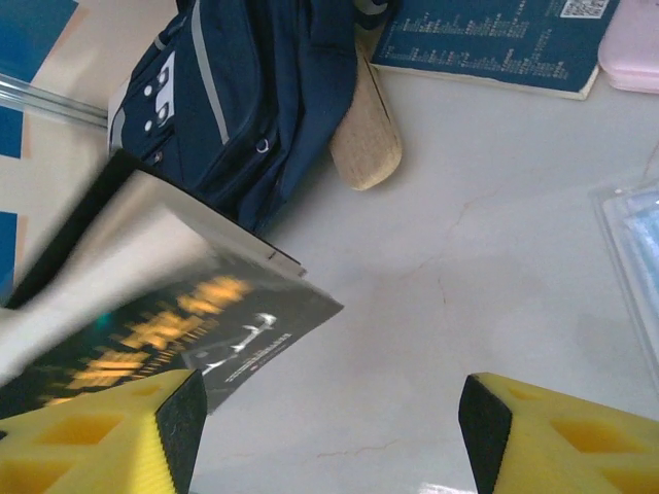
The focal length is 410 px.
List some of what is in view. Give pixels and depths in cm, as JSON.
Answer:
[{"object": "blue booklet", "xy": [485, 35], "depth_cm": 30.5}, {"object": "pink case", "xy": [630, 47], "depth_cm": 22.9}]

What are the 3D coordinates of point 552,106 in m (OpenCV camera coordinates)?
(0.157, -0.098, 0.280)

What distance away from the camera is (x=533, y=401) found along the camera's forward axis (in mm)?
75

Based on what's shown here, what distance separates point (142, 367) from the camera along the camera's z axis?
19.4cm

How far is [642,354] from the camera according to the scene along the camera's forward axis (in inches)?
9.22

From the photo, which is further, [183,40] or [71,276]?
[183,40]

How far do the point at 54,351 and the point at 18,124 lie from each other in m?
0.807

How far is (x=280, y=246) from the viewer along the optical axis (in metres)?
0.447

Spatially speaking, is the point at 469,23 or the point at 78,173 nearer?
the point at 469,23

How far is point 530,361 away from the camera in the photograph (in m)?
0.273

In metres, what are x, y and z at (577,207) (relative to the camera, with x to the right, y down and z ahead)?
(0.165, -0.026, 0.264)

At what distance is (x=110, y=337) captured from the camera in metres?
0.170

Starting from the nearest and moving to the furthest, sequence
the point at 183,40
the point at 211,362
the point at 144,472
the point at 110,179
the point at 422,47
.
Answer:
the point at 144,472 < the point at 110,179 < the point at 211,362 < the point at 422,47 < the point at 183,40

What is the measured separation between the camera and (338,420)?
371 mm

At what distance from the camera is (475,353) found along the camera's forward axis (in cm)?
29.7

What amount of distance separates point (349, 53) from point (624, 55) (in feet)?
0.641

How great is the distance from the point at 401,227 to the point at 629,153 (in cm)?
16.5

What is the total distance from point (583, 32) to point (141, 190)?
0.288 m
